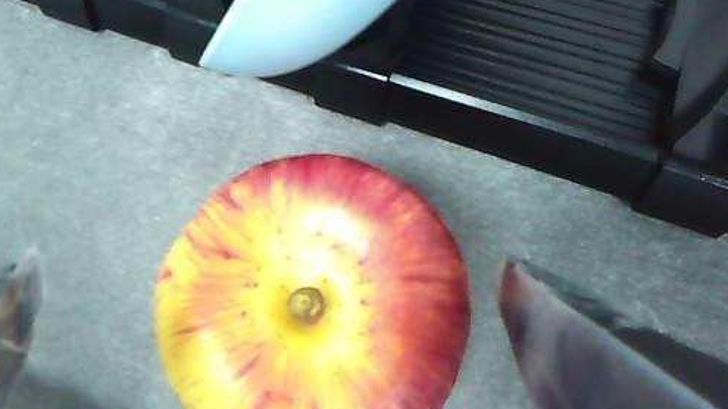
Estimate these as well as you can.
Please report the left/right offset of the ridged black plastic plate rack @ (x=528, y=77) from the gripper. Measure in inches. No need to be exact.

Close to 3 inches to the right.

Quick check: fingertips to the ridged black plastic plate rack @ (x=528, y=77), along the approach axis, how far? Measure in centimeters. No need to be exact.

The ridged black plastic plate rack @ (x=528, y=77) is 9 centimeters ahead.

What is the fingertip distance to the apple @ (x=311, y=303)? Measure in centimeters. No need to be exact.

1 centimeter.

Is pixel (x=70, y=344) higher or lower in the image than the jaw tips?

In the image, pixel (x=70, y=344) appears lower than the jaw tips.

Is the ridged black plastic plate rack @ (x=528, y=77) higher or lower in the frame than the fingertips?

The ridged black plastic plate rack @ (x=528, y=77) is higher in the frame.

